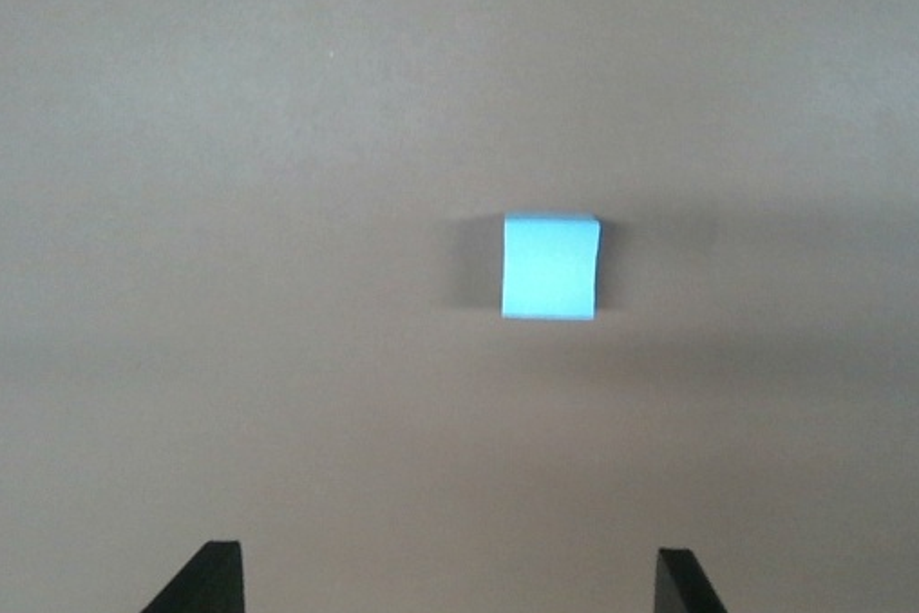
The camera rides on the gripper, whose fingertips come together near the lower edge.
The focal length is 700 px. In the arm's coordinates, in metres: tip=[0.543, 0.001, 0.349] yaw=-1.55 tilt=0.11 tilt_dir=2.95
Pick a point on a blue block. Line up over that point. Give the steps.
Blue block: at (550, 250)
Where the gripper would land: (492, 309)
Gap right in the image ≈ 0.040 m
Gap up in the image ≈ 0.050 m
Image right, in the arm's axes = (cos(yaw), sin(yaw)) = (cos(-1.55), sin(-1.55)) = (0.021, -1.000)
Image up, in the arm's axes = (-sin(yaw), cos(yaw)) = (1.000, 0.021)
Move = gap right × image right + gap up × image up = 0.040 × (0.021, -1.000) + 0.050 × (1.000, 0.021) = (0.051, -0.039) m
Goal = tip + move = (0.543, 0.001) + (0.051, -0.039) = (0.594, -0.038) m
Length of the move = √(0.051² + (-0.039)²) = 0.064 m
Lined up to begin with (within 0.02 m)? 0.064 ≥ 0.02, so no
